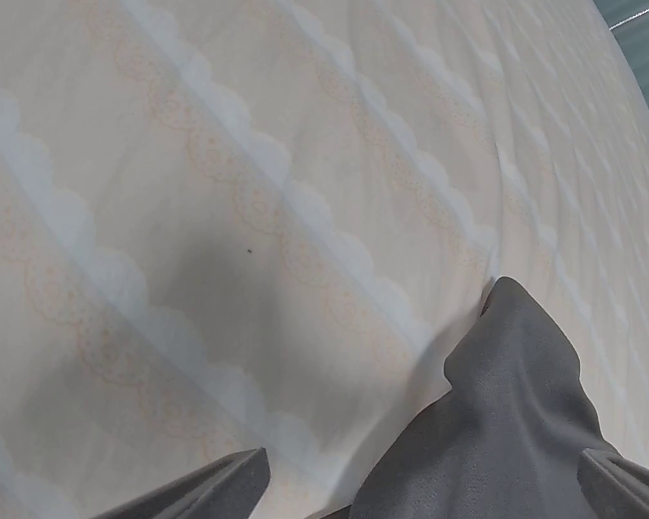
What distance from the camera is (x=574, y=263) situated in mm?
241

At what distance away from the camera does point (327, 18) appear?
0.178 meters

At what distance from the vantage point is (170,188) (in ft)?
0.419

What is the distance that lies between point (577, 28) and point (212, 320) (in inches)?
30.01

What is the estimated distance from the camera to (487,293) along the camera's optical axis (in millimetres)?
183

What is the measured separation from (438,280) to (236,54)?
0.498 ft

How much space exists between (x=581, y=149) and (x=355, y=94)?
0.988 feet

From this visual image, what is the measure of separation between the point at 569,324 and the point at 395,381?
0.184 meters

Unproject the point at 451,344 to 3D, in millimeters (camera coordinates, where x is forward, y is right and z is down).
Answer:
(165, 67, 46)

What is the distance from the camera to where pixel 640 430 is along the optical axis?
271 millimetres

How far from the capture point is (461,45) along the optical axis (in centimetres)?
23.0

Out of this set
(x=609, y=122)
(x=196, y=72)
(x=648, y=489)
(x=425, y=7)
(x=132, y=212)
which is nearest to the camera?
(x=648, y=489)

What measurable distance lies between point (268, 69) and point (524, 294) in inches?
7.31

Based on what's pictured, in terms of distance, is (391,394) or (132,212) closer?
(132,212)

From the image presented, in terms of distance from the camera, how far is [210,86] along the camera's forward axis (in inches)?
5.59

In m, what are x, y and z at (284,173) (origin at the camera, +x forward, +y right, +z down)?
(0.148, -0.018, -0.037)

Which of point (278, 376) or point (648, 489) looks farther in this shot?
point (278, 376)

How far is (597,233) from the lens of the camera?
0.908ft

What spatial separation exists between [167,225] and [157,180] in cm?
1.8

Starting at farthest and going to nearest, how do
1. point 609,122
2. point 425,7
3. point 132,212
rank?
point 609,122, point 425,7, point 132,212

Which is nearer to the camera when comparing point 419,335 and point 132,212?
point 132,212

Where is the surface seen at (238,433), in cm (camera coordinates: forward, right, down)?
(11.7, -3.5, 6.3)

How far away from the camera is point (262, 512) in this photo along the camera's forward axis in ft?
0.365
